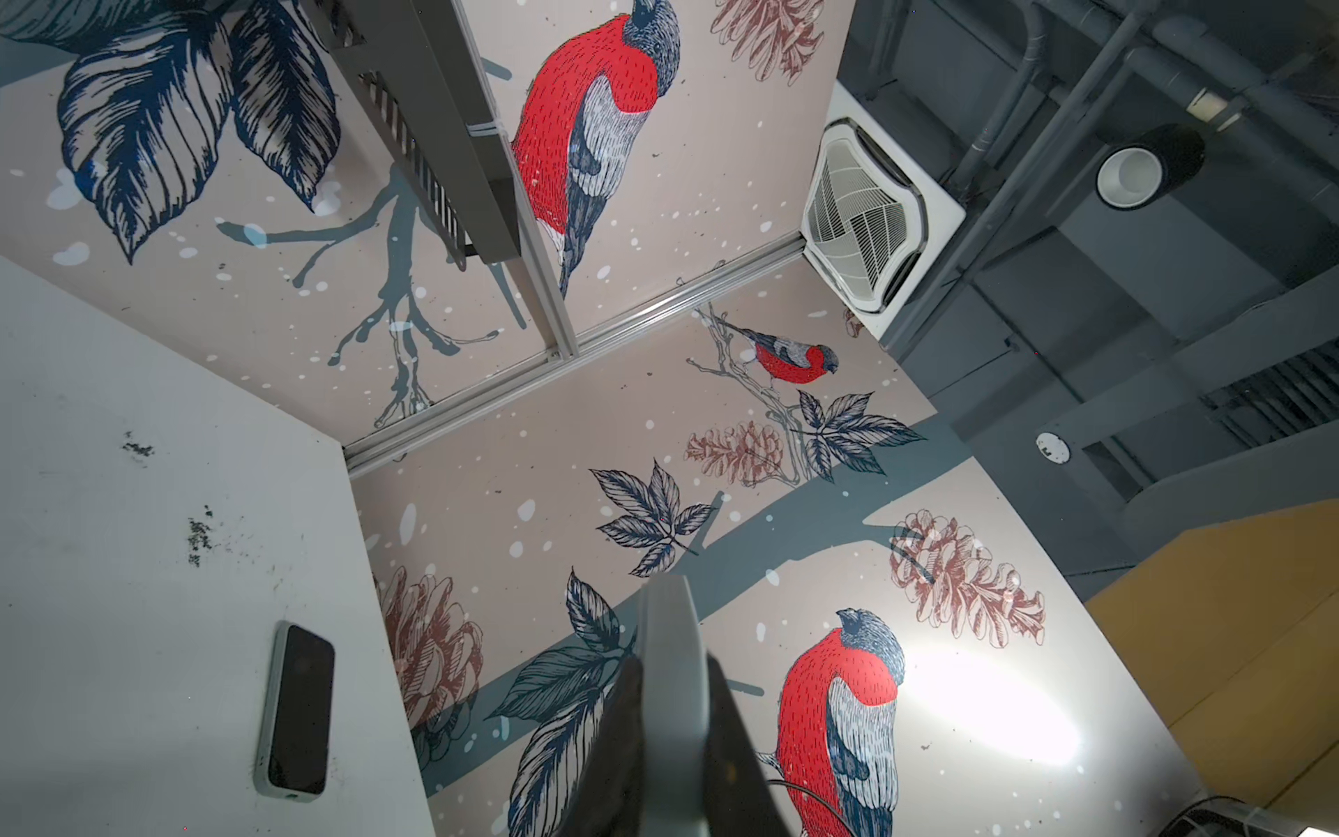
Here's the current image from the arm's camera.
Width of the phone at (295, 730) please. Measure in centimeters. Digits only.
6.4

